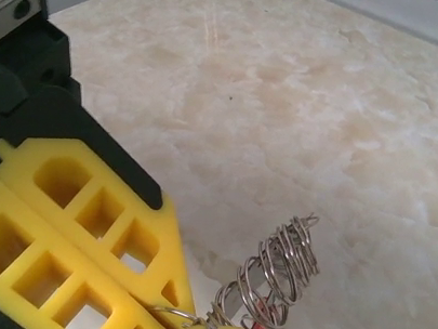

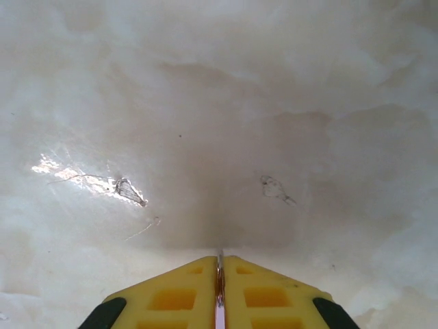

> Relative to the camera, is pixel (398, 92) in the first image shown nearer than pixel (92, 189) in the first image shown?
No
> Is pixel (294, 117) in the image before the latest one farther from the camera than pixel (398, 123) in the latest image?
Yes
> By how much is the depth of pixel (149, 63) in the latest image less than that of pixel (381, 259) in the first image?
26.0 cm
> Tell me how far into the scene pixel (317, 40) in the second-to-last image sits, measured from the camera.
58.0 cm
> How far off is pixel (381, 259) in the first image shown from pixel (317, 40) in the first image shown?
33.9 cm
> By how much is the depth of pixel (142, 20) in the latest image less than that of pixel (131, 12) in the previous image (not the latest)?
58.0 cm
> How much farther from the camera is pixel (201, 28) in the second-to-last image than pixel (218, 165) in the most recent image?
52.2 cm
